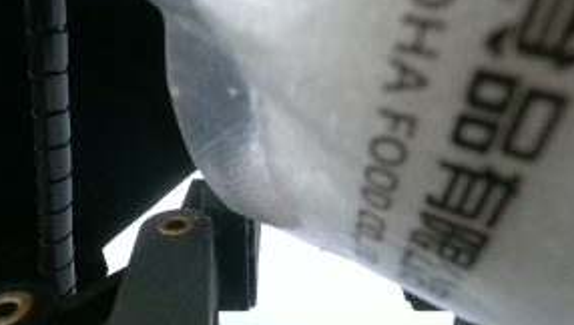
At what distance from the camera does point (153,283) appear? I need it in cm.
7.1 centimeters

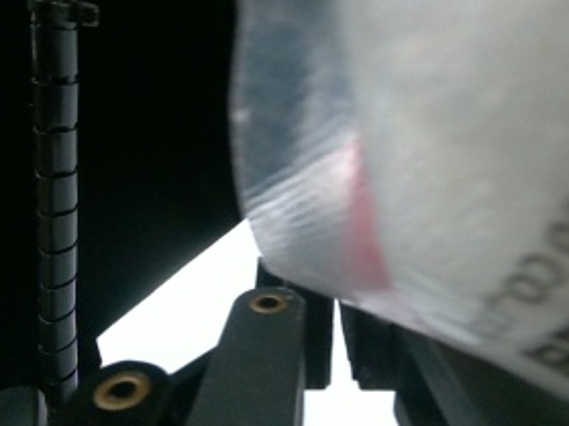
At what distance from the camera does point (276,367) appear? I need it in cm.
6.1 centimeters

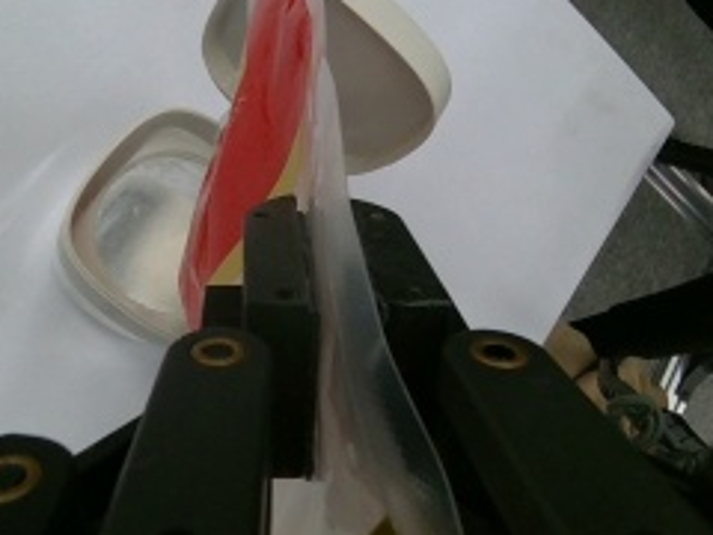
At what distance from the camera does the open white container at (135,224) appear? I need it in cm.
30.5 centimeters

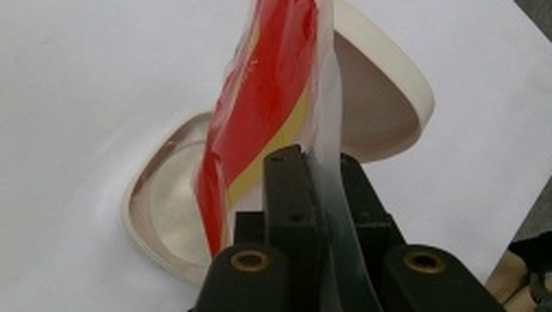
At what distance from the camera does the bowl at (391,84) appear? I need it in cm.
15.6 centimeters

